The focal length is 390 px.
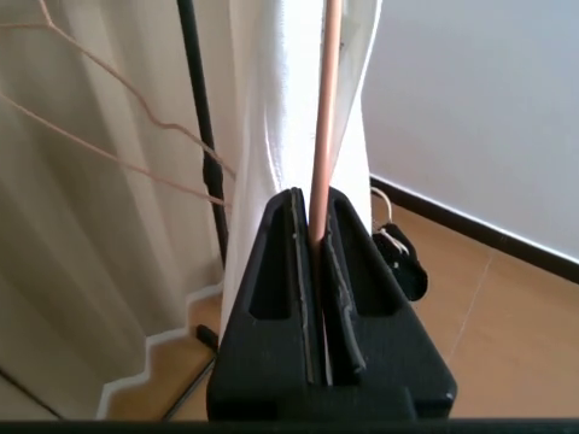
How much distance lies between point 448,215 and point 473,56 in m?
0.684

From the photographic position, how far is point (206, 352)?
131.4 cm

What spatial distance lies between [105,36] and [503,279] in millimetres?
1592

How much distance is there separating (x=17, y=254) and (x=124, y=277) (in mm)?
321

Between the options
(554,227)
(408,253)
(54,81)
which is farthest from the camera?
(554,227)

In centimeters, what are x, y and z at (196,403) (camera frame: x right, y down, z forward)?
(-28.8, 57.3, 119.3)

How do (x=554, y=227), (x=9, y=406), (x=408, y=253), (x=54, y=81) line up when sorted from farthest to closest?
1. (x=554, y=227)
2. (x=408, y=253)
3. (x=9, y=406)
4. (x=54, y=81)

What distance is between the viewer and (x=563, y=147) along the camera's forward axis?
1.341 m

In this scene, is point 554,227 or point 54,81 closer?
point 54,81

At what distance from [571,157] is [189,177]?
1259mm

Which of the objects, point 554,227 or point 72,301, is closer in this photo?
point 72,301

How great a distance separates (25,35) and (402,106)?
1313 millimetres

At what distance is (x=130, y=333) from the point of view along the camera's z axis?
1.133 meters

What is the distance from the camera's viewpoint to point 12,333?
756mm

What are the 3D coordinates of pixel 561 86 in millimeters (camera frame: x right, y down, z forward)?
(841, -406, 1231)

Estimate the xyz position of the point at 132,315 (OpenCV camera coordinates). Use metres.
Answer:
(-0.450, 0.280, 1.104)

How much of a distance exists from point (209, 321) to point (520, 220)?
50.21 inches

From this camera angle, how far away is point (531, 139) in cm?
137.8

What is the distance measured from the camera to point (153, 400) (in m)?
1.197

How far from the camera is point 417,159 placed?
1676 millimetres

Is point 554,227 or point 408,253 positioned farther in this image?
point 554,227

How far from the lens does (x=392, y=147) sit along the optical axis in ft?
5.590

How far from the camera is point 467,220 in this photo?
1.702m
